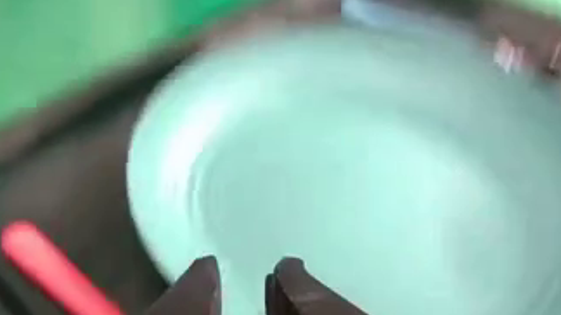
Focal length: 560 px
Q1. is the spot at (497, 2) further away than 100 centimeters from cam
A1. no

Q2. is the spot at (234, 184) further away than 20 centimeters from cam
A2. yes

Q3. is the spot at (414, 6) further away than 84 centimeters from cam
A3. no

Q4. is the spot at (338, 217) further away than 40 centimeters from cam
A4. no

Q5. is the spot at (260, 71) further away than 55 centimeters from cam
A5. no

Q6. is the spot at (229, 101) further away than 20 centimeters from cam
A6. yes

